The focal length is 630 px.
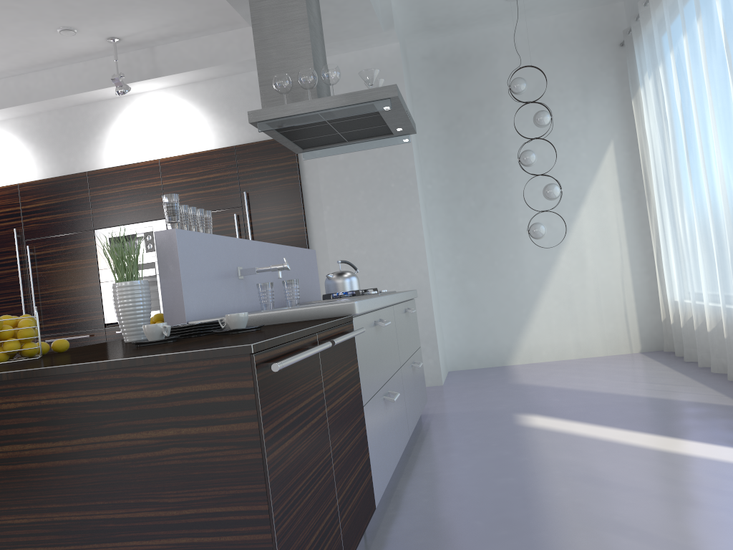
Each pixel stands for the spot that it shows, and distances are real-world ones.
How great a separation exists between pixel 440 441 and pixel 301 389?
2225 millimetres

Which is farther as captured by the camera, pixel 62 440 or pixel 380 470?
pixel 380 470

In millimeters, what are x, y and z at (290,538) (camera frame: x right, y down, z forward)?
(-183, 632, 1520)

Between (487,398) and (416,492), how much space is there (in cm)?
214

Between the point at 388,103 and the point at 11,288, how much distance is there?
4.95m

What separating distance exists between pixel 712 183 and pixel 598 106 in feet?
7.48

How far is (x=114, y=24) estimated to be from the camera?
5.49 m

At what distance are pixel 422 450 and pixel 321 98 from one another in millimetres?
2122

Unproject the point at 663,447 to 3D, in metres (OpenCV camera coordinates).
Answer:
(1.46, 0.85, 3.12)

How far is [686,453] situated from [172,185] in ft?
16.5

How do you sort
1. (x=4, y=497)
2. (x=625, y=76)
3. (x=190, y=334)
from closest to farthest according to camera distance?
1. (x=4, y=497)
2. (x=190, y=334)
3. (x=625, y=76)

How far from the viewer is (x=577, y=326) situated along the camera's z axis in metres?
6.43

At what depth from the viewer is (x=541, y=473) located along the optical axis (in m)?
2.95

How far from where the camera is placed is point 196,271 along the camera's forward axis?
9.16ft

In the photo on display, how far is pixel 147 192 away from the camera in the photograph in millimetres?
6313

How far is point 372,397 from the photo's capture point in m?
2.71

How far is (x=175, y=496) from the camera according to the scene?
4.84 feet

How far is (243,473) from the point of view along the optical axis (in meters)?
1.44

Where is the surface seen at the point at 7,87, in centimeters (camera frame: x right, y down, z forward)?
(-359, -187, 634)

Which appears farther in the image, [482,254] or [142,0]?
[482,254]

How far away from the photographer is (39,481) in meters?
1.54

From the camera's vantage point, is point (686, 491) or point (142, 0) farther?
point (142, 0)

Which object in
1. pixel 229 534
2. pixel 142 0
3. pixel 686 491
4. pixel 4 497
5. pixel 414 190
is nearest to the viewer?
pixel 229 534
